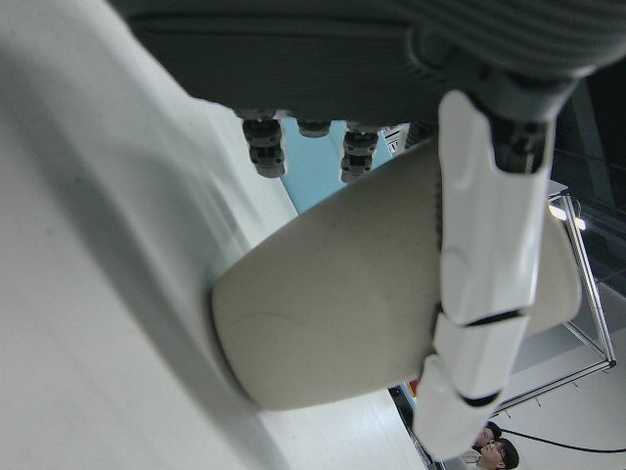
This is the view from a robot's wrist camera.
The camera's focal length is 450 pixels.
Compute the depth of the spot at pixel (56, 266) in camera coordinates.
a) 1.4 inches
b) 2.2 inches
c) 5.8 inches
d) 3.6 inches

d) 3.6 inches

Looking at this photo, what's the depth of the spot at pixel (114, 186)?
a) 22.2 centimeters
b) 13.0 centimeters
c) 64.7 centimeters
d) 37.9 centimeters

b) 13.0 centimeters

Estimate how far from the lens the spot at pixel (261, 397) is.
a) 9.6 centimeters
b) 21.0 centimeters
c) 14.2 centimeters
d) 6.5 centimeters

c) 14.2 centimeters

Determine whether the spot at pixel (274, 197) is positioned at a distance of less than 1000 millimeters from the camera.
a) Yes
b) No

a) Yes

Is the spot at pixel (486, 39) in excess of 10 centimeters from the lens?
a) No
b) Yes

a) No

